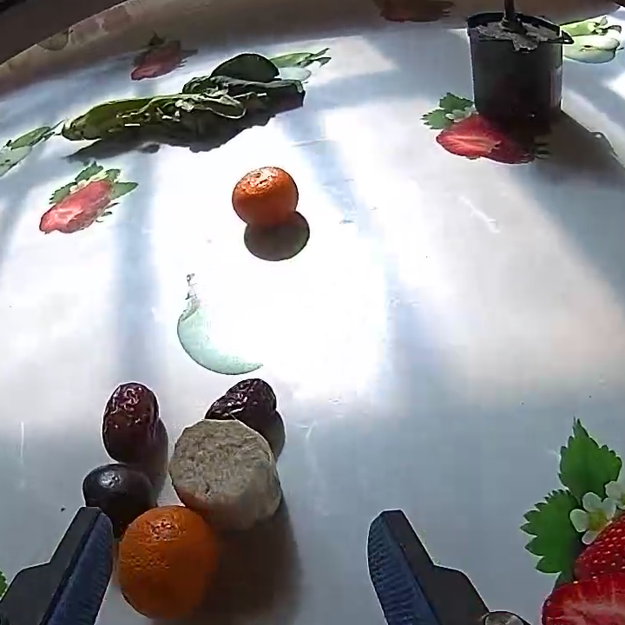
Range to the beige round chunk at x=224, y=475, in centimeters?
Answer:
From where the picture was taken, the beige round chunk at x=224, y=475 is about 15.2 centimeters away.
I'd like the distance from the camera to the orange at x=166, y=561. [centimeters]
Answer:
The z-distance from the camera to the orange at x=166, y=561 is 13.9 centimeters.
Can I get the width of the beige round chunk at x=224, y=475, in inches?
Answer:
Measured across, the beige round chunk at x=224, y=475 comes to 1.2 inches.
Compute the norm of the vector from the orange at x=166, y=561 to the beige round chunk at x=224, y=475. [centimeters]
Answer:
The real-world distance between the orange at x=166, y=561 and the beige round chunk at x=224, y=475 is approximately 3.0 centimeters.
